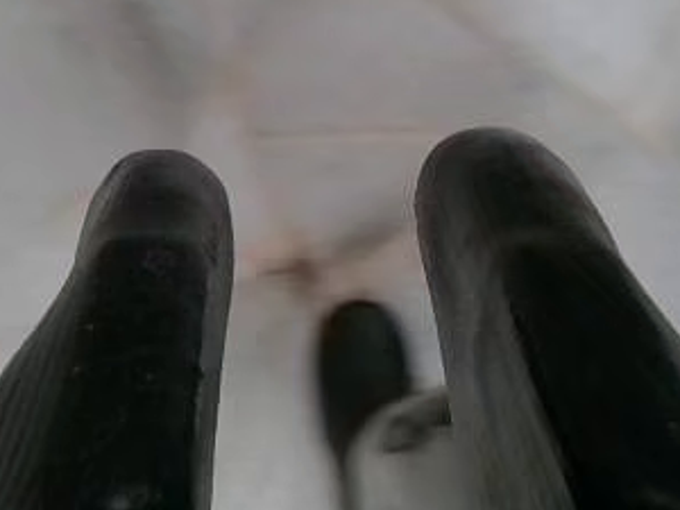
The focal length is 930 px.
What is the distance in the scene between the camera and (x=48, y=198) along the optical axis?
0.627m

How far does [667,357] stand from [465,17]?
61.4 cm

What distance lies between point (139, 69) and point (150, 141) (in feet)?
0.171

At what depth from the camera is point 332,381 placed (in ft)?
2.093

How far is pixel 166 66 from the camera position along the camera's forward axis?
63.1cm

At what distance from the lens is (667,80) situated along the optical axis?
670 mm

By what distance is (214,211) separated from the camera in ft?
0.339

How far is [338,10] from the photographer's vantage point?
0.644 m

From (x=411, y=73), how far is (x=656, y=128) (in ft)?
0.589

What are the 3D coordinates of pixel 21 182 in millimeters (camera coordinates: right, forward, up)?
(-222, 625, 50)

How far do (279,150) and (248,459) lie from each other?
0.212m

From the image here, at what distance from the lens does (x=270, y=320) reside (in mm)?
644

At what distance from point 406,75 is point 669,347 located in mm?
595

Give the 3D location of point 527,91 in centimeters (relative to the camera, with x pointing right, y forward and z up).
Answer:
(13.3, 66.0, 11.7)

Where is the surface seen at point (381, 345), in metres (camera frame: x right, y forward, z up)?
(0.027, 0.639, -0.060)

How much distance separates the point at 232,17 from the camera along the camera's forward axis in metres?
0.635

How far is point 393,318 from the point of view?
65.1 centimetres
